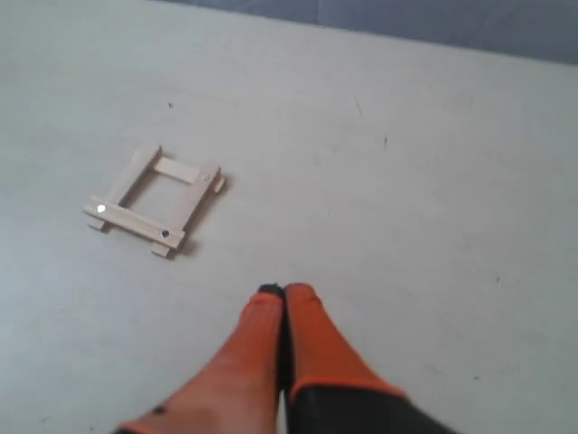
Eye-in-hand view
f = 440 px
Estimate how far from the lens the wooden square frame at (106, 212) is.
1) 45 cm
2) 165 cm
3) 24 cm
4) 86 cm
1
